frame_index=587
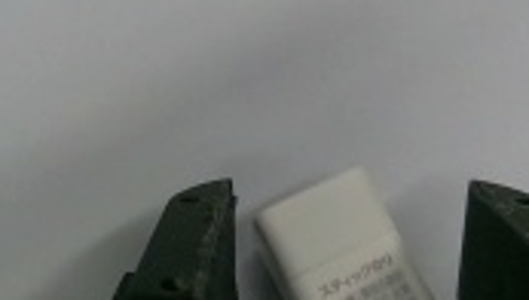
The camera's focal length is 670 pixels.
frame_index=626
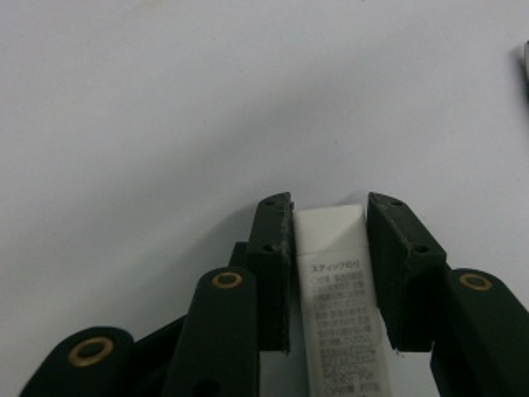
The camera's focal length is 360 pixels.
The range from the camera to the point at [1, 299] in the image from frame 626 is 0.116 m.
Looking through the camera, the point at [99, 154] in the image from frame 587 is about 0.128 m away.
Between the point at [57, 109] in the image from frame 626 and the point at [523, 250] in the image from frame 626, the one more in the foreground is the point at [523, 250] in the image from frame 626.
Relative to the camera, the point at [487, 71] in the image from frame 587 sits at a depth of 0.135 m.
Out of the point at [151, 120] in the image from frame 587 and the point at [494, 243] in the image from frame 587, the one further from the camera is the point at [151, 120] in the image from frame 587.
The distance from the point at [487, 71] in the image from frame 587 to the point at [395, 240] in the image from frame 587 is 0.051 m.
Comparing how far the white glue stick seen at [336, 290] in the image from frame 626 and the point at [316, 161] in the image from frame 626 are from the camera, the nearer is the white glue stick seen at [336, 290] in the image from frame 626.
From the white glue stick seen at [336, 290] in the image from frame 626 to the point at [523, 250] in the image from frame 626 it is 0.072 m.
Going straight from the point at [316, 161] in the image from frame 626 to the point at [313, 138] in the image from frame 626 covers 0.008 m.
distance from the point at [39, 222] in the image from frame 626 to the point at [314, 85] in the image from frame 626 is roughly 0.102 m
